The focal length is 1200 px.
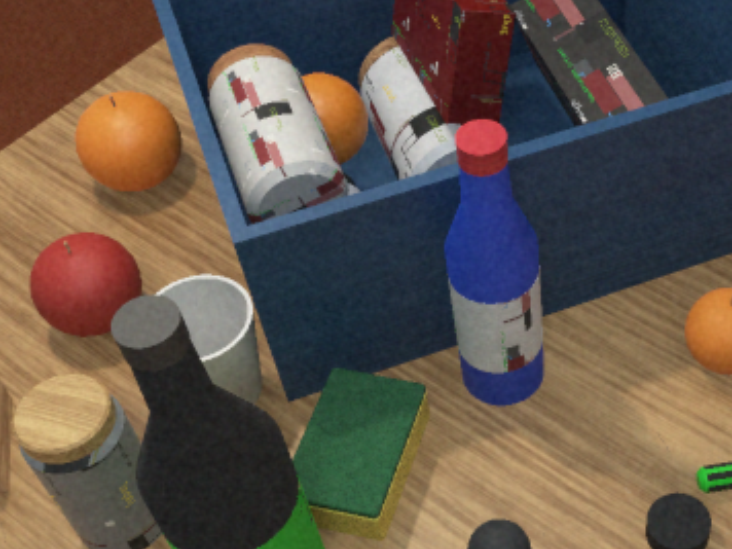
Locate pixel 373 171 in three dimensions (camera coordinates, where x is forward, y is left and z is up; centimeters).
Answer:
(101.4, -0.7, 8.6)

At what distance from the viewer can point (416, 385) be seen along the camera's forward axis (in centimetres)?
82.3

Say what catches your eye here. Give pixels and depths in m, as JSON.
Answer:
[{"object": "bottle", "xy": [494, 274], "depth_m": 0.740}, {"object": "box", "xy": [451, 27], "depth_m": 0.819}]

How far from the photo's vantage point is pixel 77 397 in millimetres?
737

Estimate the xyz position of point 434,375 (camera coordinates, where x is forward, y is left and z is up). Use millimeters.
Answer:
(872, -50, -73)

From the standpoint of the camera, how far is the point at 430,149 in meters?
0.902

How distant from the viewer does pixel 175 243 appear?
99.5 centimetres

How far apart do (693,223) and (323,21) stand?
0.352m

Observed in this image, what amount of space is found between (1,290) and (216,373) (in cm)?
25.3

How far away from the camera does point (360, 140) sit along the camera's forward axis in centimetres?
91.3

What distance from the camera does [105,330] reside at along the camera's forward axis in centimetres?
91.7

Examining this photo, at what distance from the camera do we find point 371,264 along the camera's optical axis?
0.797m

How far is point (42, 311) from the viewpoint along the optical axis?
90.8cm
